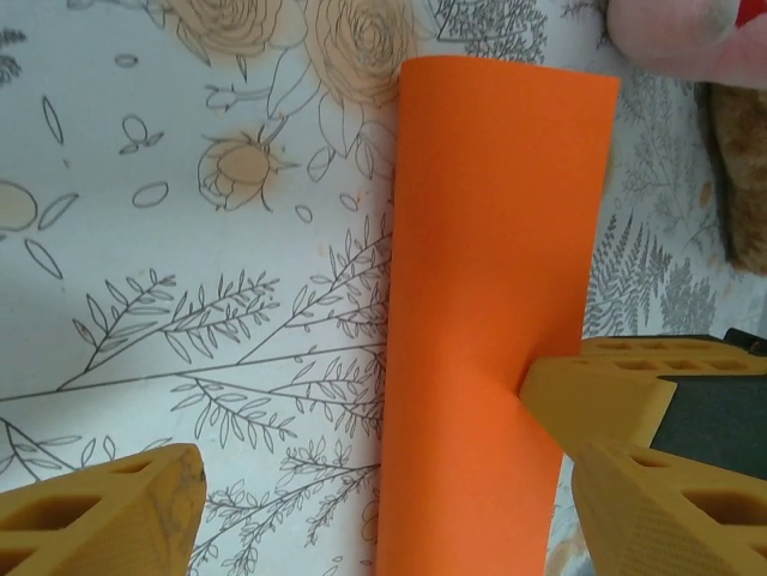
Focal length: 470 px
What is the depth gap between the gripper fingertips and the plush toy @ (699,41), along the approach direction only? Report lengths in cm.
12.3 cm.
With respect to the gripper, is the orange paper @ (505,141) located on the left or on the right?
Right.
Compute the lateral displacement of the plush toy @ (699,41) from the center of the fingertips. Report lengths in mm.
Right by 113 mm.
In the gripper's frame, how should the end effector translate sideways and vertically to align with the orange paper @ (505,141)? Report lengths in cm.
Right by 3.1 cm; up by 5.3 cm.
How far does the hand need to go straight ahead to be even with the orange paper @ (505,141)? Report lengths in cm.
6.1 cm.
